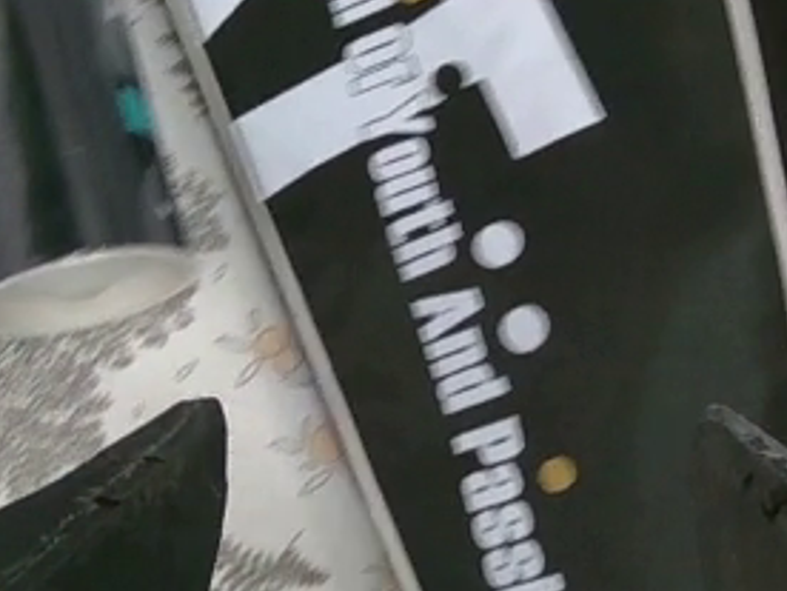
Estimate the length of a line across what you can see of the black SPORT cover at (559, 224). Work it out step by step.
Actual size ≈ 14.2 cm
Opposite edges: (296, 309), (780, 154)
Apparent size = √((780 − 296)² + (309 − 154)²) = 508 px
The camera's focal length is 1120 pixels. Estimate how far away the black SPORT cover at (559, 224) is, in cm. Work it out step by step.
Distance from the camera = focal length × actual size / apparent size = 1120 × 14.2 / 508 = 31.3 cm
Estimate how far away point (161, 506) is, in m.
0.12
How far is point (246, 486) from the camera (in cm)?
34.4
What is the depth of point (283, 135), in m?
0.33
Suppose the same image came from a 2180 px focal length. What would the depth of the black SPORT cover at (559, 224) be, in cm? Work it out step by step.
Distance from the camera = focal length × actual size / apparent size = 2180 × 14.2 / 508 = 60.9 cm
